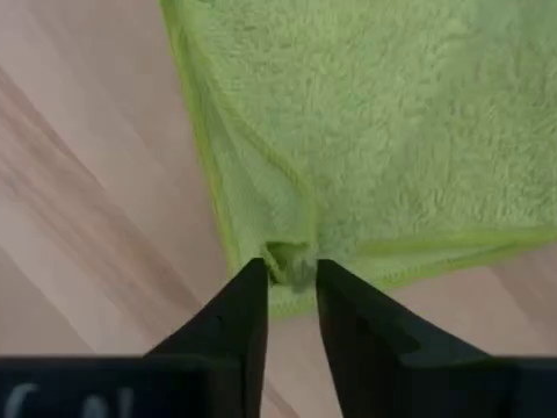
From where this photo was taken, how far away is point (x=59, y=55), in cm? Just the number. 13.6
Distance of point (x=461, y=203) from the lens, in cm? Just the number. 13.9
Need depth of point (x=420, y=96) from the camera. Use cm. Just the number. 13.6
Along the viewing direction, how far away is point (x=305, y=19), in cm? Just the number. 13.2
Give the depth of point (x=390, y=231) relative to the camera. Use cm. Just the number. 13.9
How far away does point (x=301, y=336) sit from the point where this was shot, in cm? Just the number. 14.7
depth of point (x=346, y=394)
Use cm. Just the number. 8.2
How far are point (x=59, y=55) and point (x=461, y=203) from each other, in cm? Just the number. 15.8
